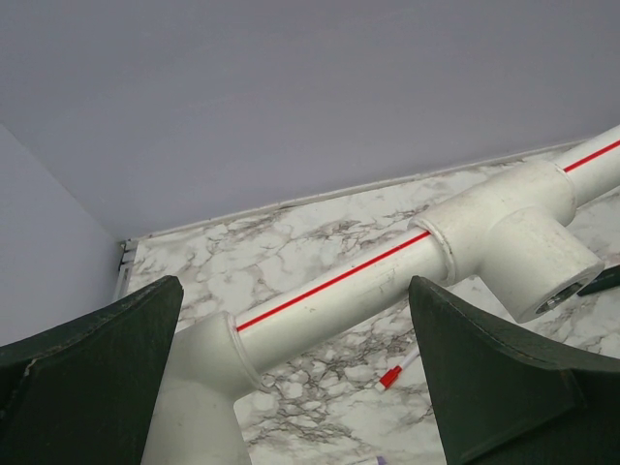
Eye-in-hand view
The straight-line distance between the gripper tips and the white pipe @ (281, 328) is 18mm.
